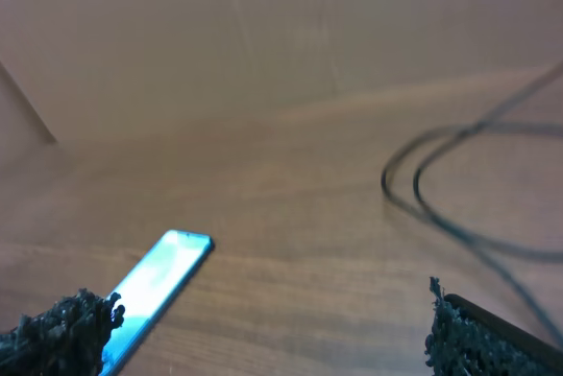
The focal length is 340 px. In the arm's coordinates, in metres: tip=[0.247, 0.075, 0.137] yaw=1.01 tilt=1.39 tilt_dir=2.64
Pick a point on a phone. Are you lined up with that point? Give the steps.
Phone: pixel (148, 288)
Where the gripper would land, going straight down: below the picture
Gap right in the picture ~ -0.177 m
Gap up in the picture ~ 0.157 m
Picture right, in the arm's axes = (cos(yaw), sin(yaw)) = (cos(1.01), sin(1.01)) = (0.532, 0.847)
Picture up, in the arm's axes = (-sin(yaw), cos(yaw)) = (-0.847, 0.532)
Move = gap right * picture right + gap up * picture up = -0.177 * (0.532, 0.847) + 0.157 * (-0.847, 0.532) = (-0.227, -0.066) m
New position = tip + move = (0.247, 0.075) + (-0.227, -0.066) = (0.020, 0.009) m
Distance to move = sqrt((-0.227)**2 + (-0.066)**2) = 0.236 m
Lined up (within 0.02 m)? 0.236 >= 0.02, so no
